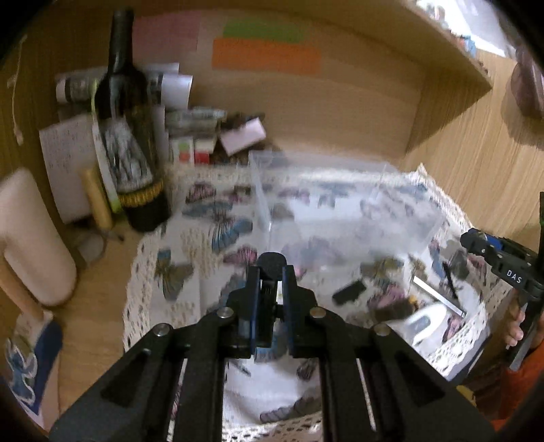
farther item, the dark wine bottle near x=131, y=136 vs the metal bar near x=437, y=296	The metal bar
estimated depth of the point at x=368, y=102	15.5 inches
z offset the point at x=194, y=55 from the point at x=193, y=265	1.9 inches
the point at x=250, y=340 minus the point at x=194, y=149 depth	-8.6 inches
